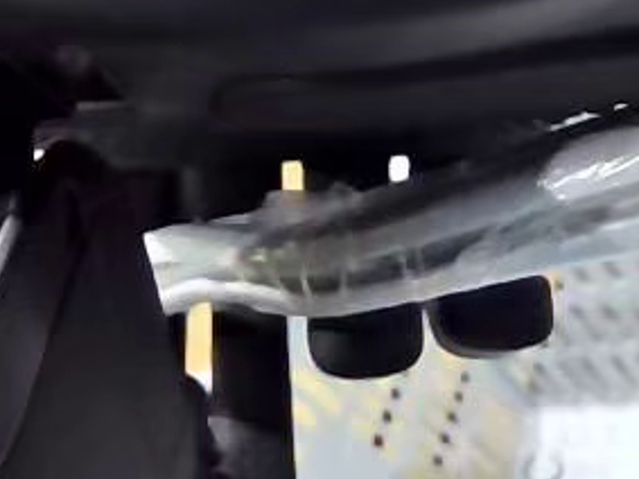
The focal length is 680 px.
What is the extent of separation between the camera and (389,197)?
0.313 ft

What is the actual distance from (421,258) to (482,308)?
0.051 metres

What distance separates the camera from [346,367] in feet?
0.465

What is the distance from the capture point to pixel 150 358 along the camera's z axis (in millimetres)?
76

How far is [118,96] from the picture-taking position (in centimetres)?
6.1

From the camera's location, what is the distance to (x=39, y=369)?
5.5 cm

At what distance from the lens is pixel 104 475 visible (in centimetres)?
6.5

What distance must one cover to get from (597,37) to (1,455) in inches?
2.33

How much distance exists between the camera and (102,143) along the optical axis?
0.071 m

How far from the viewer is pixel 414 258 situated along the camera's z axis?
9.2cm

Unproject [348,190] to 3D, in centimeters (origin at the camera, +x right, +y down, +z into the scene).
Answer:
(0.4, -0.7, 10.1)

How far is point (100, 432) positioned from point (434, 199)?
0.050m

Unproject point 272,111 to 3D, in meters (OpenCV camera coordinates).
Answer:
(-0.005, -0.012, 0.064)

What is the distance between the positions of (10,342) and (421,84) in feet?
0.137

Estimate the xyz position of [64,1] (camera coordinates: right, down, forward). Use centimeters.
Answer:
(-1.8, -1.7, 4.7)

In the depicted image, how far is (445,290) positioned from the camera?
9.4cm

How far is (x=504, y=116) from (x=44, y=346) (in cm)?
4.9
